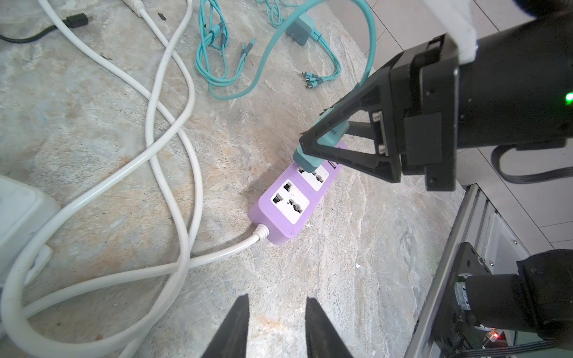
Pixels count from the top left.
The end effector points straight at the teal plug located at (309,158) after shifting 1.3in right and 1.1in up.
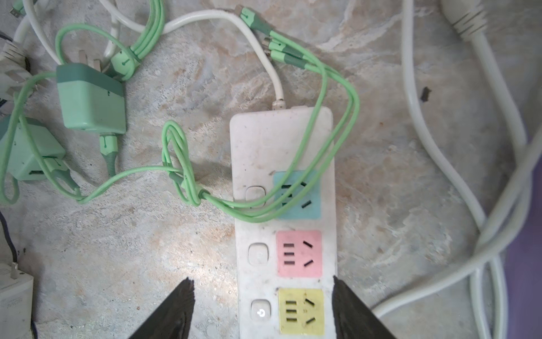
The end effector points straight at the yellow socket located at (301,311) after shifting 1.3in right and 2.5in down.
